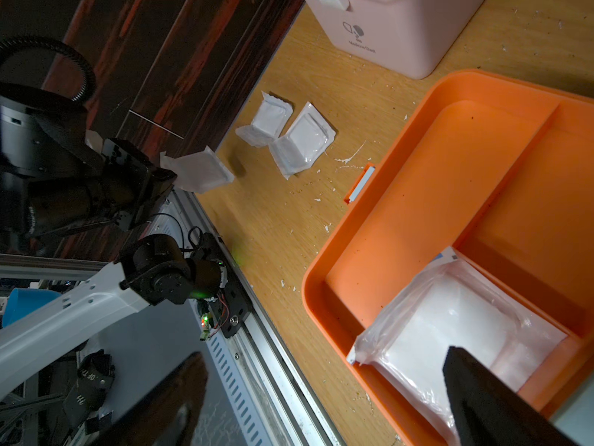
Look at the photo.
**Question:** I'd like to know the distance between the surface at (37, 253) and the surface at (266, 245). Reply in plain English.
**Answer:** Around 547 millimeters.

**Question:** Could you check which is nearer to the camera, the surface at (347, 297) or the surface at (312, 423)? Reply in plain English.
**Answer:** The surface at (347, 297) is in front.

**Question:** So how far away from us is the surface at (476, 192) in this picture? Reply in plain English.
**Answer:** 173 millimeters.

